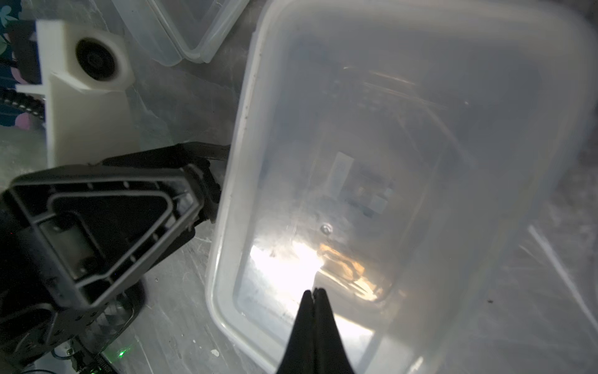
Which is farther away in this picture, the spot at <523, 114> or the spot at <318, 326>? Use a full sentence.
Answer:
As for the spot at <523, 114> and the spot at <318, 326>, the farther away is the spot at <523, 114>.
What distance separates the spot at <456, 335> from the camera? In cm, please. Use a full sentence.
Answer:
The range from the camera to the spot at <456, 335> is 14.9 centimetres.
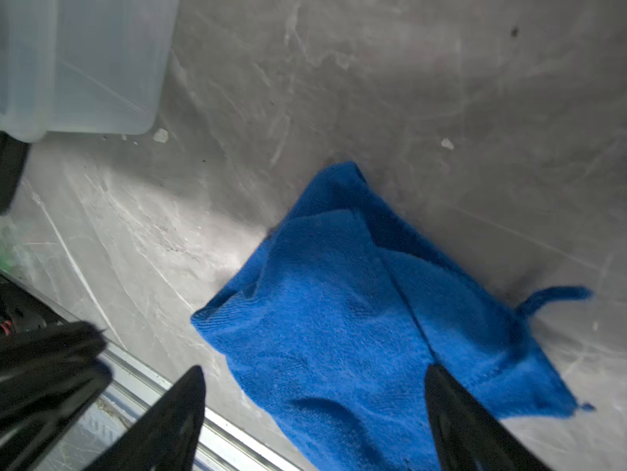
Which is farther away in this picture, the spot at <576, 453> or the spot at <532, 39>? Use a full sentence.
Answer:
As for the spot at <576, 453> and the spot at <532, 39>, the farther away is the spot at <576, 453>.
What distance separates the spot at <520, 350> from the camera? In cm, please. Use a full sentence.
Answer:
The range from the camera to the spot at <520, 350> is 12.1 centimetres.
